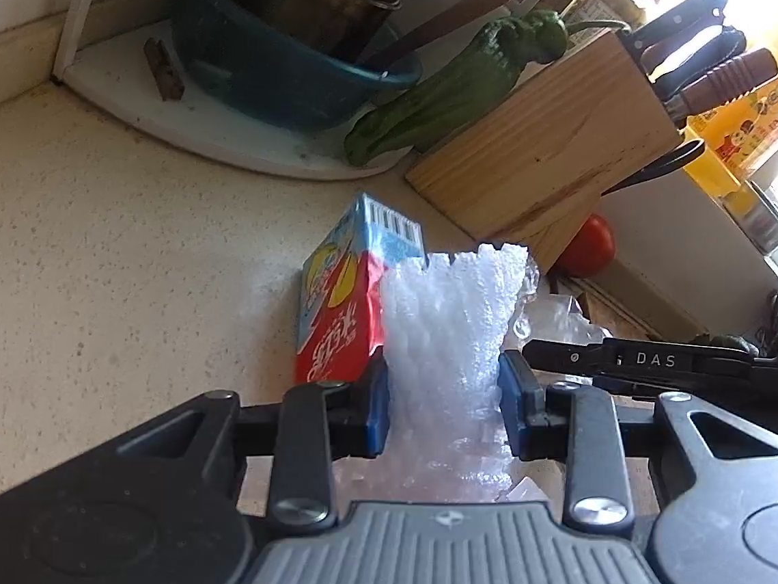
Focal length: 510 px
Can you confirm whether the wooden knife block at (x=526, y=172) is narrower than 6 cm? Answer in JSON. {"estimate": false}
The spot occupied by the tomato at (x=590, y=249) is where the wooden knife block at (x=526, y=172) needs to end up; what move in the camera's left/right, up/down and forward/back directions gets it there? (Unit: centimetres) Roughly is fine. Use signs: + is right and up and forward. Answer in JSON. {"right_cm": 8, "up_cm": -6, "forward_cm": 7}
